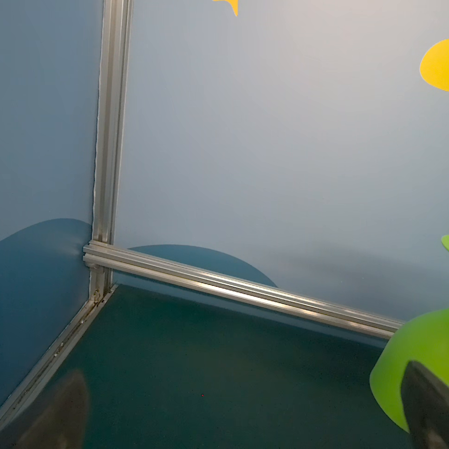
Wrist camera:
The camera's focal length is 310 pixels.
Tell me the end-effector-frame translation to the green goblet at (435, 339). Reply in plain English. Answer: The hand-frame displacement from the fingertips to the green goblet at (435, 339) is 17.6 cm right, 14.0 cm down and 13.5 cm forward.
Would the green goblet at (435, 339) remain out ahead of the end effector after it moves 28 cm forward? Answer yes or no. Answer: No.
